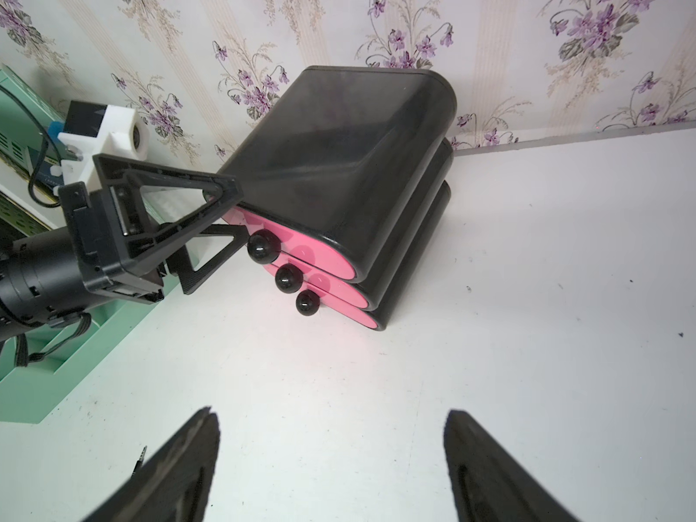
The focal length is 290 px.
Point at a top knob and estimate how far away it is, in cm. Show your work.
Location: (262, 246)
Edge pixels: (254, 233), (273, 260)
Size in pixels = sqrt((273 - 254)^2 + (260 - 233)^2) = 33 px
True size: about 2.8 cm
Depth = focal length * true size / size in pixels = 290 * 2.8 / 33 = 24.6 cm
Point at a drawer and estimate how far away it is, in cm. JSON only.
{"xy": [348, 172], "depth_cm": 23.8}
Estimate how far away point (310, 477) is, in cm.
30.2
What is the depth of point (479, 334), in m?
0.321
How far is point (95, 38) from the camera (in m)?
0.452
